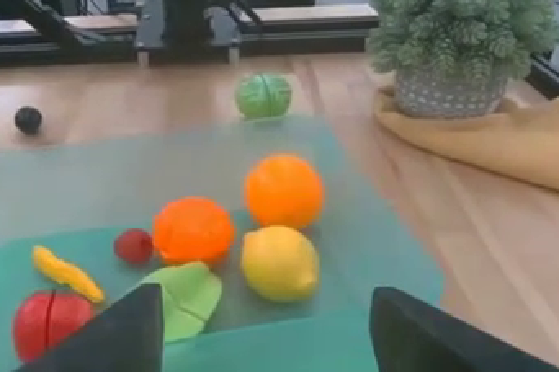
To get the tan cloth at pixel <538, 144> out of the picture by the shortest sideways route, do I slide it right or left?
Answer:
right
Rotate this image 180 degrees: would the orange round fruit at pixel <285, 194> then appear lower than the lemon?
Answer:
yes
